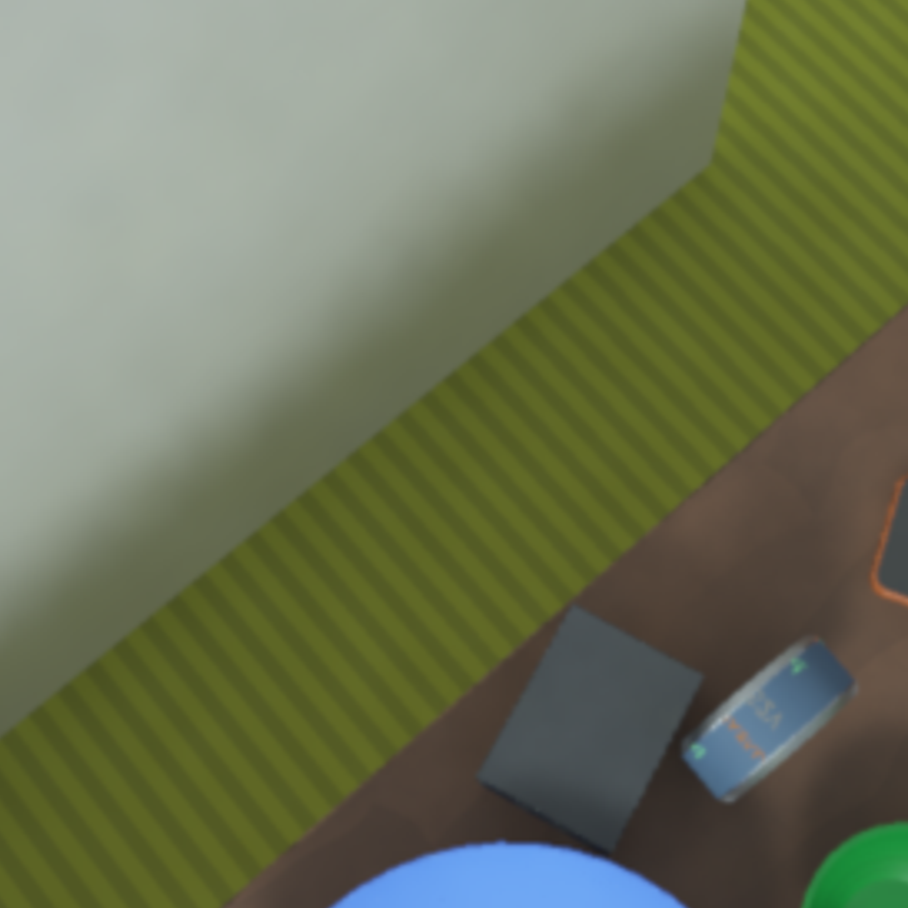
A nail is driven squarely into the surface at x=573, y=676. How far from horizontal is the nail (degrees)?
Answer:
90
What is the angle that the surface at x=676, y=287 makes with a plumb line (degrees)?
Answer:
90
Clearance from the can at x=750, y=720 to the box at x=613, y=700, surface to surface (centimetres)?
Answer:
0.6
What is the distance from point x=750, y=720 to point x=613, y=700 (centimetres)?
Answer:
6.6
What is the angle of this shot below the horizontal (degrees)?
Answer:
72
